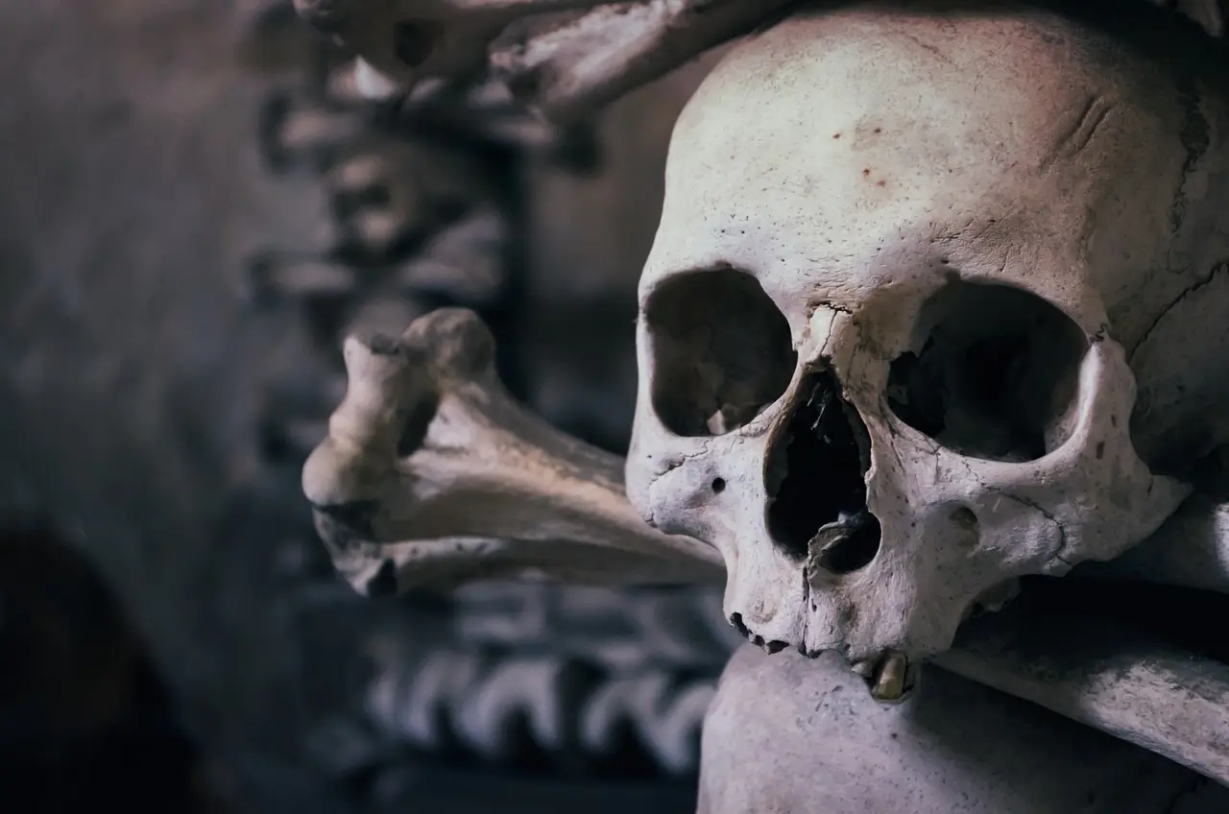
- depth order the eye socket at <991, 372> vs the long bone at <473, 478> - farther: The long bone
